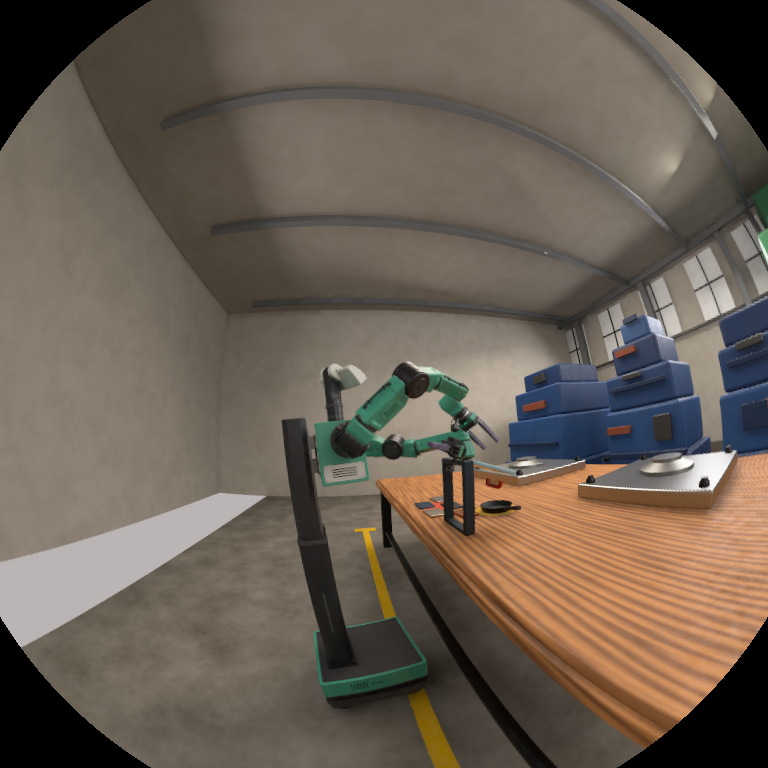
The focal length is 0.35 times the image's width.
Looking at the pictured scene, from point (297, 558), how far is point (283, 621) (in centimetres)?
111.2

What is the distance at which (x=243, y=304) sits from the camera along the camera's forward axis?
5.592 m

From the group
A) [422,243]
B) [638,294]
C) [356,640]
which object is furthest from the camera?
[638,294]

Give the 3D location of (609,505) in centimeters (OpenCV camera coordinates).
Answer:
(107.5, 57.9, 88.0)

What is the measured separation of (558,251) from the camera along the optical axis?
398.9 cm

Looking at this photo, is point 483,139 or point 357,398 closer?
point 483,139

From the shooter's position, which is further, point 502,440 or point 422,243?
point 502,440

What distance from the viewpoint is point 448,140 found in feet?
7.054

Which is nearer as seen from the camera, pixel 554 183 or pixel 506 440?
pixel 554 183

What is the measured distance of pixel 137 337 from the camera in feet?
8.621

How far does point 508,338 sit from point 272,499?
714.9 cm

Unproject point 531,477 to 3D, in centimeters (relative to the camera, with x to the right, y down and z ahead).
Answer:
(112.3, 71.2, 176.6)

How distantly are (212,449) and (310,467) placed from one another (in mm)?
5560

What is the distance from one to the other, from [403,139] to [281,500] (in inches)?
246.55

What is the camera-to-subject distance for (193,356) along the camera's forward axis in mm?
4339

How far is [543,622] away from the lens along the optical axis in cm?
33.8

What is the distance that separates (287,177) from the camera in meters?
2.568

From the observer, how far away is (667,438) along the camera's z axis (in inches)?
69.92

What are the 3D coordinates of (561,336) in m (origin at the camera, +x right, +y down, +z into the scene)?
(5.728, -1.533, 7.351)

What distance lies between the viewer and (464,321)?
6.839 m

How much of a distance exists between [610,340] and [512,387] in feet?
10.833

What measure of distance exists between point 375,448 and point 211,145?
3640 mm

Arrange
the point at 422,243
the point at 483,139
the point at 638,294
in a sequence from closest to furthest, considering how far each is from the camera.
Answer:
the point at 483,139
the point at 422,243
the point at 638,294
